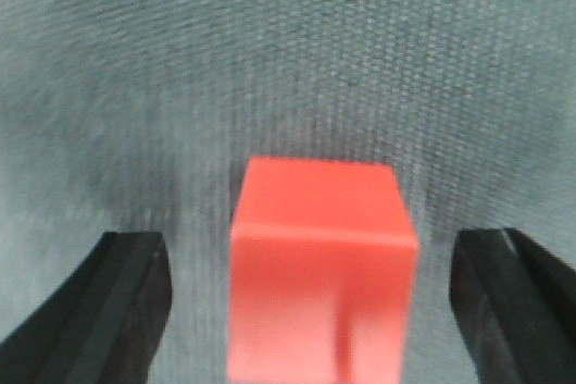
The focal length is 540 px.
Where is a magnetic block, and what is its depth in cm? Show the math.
Position in the image: (327, 246)
Opposite edges: (230, 270), (413, 278)
Size in the image = √((413 − 230)² + (278 − 270)²) = 183 px
Actual size ≈ 3.4 cm
Depth = focal length × actual size / size in the image = 540 × 3.4 / 183 = 10.0 cm
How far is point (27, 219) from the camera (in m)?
0.134
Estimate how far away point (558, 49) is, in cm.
11.9
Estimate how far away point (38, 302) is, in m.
0.141
